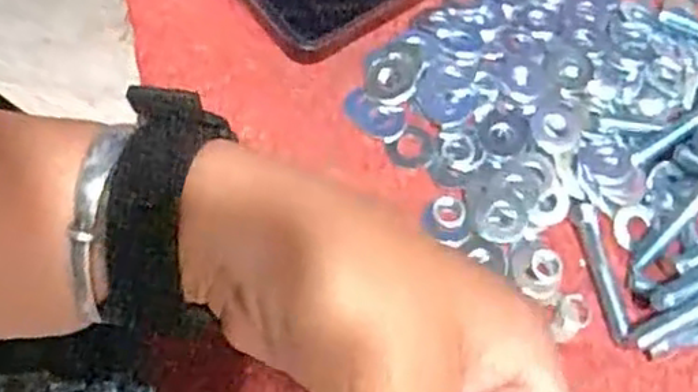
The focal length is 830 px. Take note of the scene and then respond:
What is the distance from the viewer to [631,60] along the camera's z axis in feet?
1.245

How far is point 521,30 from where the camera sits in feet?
1.271

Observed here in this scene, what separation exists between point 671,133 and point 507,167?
73 millimetres

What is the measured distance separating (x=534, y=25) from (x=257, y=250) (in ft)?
0.742

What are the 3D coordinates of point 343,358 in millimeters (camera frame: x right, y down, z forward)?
(-1, 41, 215)

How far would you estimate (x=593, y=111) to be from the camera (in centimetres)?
36.4

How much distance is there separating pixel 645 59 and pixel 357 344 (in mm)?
238

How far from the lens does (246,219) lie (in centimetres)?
21.8

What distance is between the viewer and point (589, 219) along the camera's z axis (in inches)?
13.57

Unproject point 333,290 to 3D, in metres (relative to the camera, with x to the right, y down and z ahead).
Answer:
(-0.004, 0.024, 0.214)

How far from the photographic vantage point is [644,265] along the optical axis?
13.39 inches

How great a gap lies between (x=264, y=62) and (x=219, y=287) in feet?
0.562

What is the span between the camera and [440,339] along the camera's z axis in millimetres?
219

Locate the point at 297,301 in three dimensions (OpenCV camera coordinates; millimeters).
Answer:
(-13, 27, 215)

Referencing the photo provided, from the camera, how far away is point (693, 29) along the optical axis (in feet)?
1.289

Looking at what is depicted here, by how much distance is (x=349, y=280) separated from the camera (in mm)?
216
